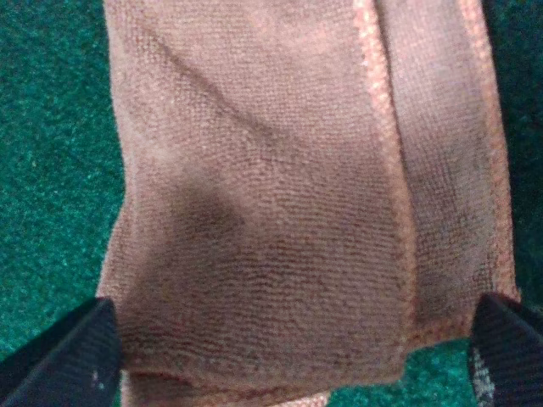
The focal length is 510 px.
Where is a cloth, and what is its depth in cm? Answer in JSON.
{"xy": [311, 232], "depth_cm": 11.8}
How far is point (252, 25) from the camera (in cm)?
12.9
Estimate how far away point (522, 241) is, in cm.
14.8
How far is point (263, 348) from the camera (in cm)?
10.9
